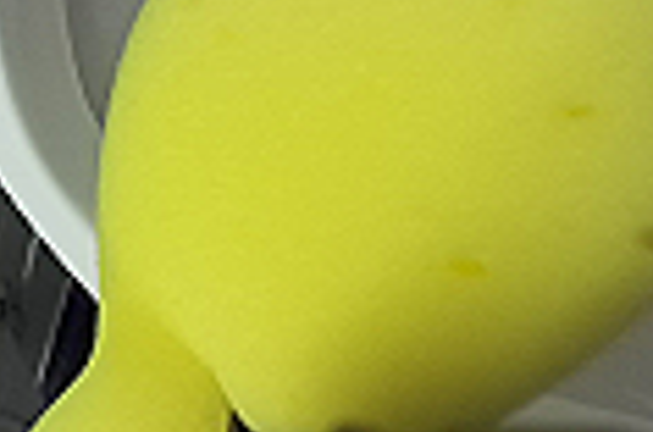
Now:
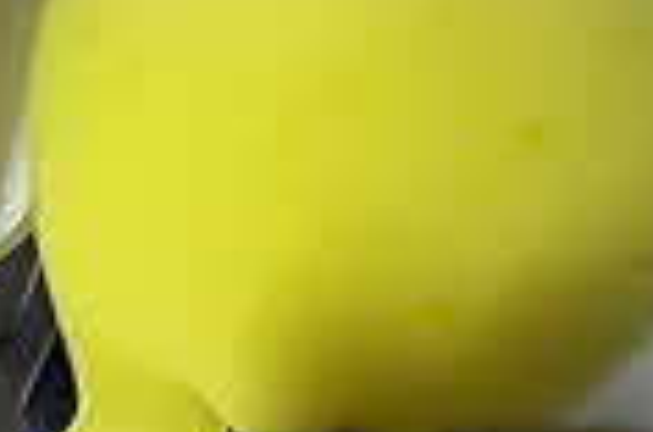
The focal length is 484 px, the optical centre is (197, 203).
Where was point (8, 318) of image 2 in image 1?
[13, 287]
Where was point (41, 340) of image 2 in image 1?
[49, 311]
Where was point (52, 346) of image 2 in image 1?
[60, 318]
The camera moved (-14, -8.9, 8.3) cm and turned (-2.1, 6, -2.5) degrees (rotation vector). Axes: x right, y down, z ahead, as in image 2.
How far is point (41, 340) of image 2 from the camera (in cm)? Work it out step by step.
Same point in image 1: (49, 311)
Lens distortion: small
Without the rotation = (49, 311) rotated by (2.1, -6, 2.5) degrees = (-12, 288)
Shift in x = -12 − 41 = -53 px
Pixels from centre = -12 − 197 = -209 px
Depth = (focal length × move right − pixels from centre × move ahead) / shift = (484 × (-14) − (-209) × 8.3) / (-53) = (-6776 − (-1734.7)) / (-53) = -5041.3 / (-53) = 95.1 cm
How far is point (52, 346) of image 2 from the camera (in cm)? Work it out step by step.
Same point in image 1: (60, 318)
Lens distortion: small
Without the rotation = (60, 318) rotated by (2.1, -6, 2.5) degrees = (0, 296)
Shift in x = 0 − 52 = -52 px
Pixels from centre = 0 − 197 = -197 px
Depth = (focal length × move right − pixels from centre × move ahead) / shift = (484 × (-14) − (-197) × 8.3) / (-52) = (-6776 − (-1635.1)) / (-52) = -5140.9 / (-52) = 98.9 cm
